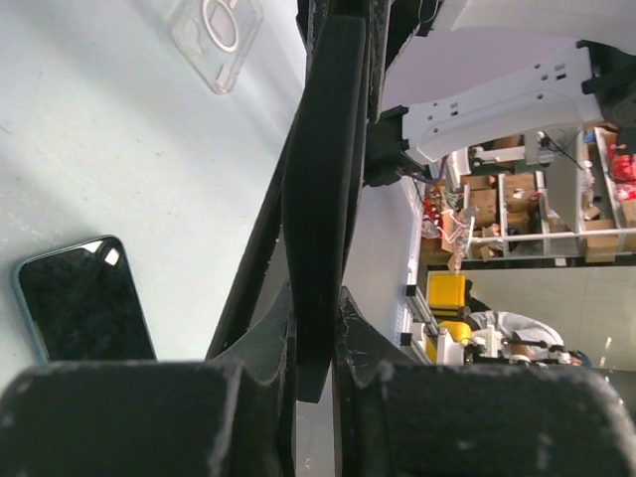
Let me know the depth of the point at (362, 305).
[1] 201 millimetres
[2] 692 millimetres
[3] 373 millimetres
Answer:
[2] 692 millimetres
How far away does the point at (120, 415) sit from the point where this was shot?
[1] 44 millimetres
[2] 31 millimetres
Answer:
[2] 31 millimetres
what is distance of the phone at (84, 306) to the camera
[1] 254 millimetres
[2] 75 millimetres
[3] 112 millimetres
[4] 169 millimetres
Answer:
[1] 254 millimetres
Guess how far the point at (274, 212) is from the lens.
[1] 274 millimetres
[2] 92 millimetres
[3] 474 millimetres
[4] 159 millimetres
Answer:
[3] 474 millimetres
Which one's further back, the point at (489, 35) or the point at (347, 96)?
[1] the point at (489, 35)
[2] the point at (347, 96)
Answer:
[1] the point at (489, 35)
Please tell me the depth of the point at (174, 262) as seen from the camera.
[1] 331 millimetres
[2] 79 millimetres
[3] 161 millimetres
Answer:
[1] 331 millimetres
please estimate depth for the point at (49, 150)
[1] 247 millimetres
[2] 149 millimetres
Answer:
[1] 247 millimetres
